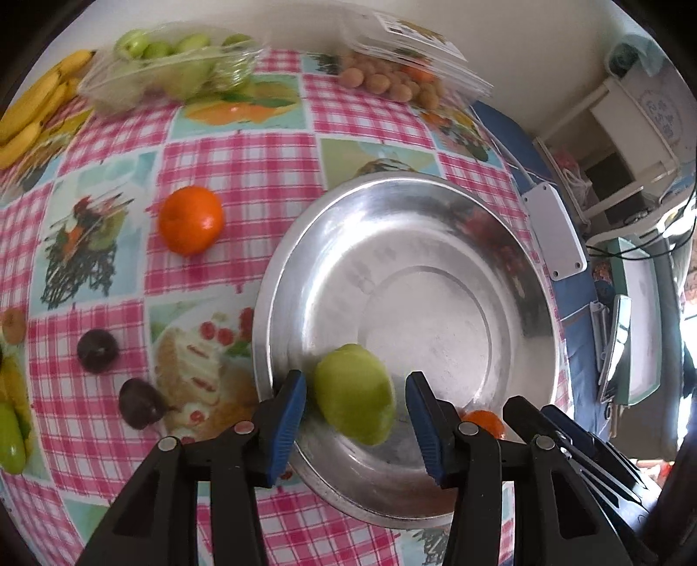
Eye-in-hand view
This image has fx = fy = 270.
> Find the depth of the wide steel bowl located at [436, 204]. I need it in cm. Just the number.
17.9
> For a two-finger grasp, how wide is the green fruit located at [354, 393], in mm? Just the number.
38
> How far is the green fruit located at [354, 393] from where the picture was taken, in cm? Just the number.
12.0
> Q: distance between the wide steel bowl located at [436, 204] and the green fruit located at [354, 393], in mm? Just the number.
142
